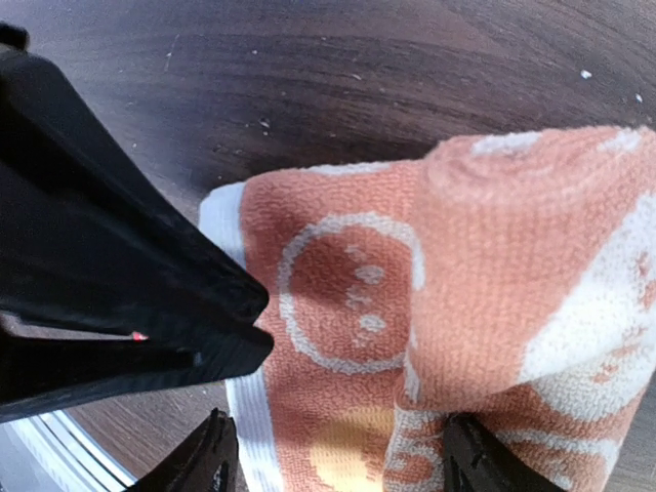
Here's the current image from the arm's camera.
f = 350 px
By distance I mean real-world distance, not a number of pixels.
The distance from pixel x=387, y=338 to pixel x=525, y=425 is 5 cm.
The distance from pixel x=409, y=196 to pixel x=115, y=14 is 19 cm.
The distance from pixel x=70, y=227 to pixel x=542, y=128 is 12 cm.
The estimated depth of pixel x=70, y=227 from the camera is 4 cm.
